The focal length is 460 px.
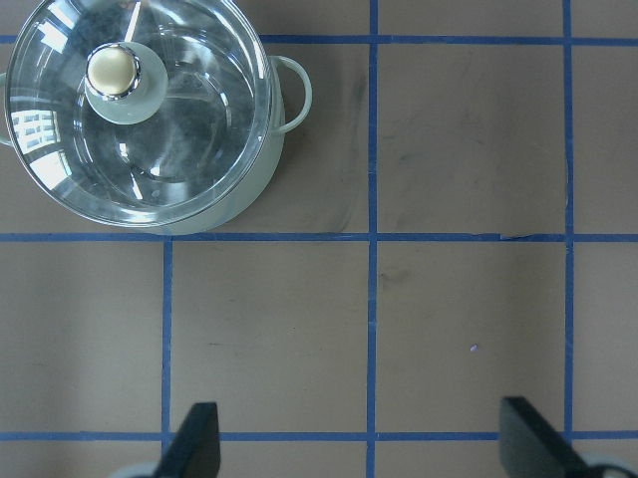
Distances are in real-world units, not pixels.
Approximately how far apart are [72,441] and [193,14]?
50.2 cm

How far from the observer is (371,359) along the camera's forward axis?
0.547m

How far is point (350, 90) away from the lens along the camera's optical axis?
0.548 metres

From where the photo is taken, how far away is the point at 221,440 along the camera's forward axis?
54.6cm

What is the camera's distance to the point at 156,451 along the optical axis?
0.545 meters

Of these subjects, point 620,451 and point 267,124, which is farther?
point 620,451

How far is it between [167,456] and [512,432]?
97mm

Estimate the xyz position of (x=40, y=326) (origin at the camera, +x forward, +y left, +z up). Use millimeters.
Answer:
(545, 338, -107)

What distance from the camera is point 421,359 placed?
21.54 inches

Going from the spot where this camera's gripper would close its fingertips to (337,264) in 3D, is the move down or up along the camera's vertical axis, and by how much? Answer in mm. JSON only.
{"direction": "up", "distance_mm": 26}

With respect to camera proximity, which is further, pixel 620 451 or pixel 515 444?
pixel 620 451

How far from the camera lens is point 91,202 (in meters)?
0.424

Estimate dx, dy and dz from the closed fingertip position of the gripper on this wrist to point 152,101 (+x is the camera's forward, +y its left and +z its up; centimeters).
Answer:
(22.0, 15.3, 17.1)

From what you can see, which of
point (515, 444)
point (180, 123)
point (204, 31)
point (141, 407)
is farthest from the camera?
point (141, 407)

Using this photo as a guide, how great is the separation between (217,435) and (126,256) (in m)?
0.451

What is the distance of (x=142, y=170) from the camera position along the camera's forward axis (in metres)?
0.487

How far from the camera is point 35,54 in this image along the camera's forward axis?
0.421 m

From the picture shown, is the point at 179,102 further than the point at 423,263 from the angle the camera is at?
No

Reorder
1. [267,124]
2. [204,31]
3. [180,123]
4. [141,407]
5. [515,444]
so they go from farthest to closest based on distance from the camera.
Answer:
1. [141,407]
2. [180,123]
3. [204,31]
4. [267,124]
5. [515,444]

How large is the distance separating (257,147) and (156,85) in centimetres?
9.7

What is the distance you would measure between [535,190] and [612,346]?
0.208 meters

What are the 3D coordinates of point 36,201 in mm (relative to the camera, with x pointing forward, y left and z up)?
(546, 343, 41)

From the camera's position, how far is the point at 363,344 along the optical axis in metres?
0.547

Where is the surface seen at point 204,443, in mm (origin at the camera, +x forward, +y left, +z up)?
(128, 33, -58)

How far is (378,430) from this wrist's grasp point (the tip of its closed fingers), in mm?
427

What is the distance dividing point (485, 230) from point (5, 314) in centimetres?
58.1

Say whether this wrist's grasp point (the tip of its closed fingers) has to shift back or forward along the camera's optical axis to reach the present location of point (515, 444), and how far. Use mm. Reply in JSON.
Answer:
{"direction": "back", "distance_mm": 26}
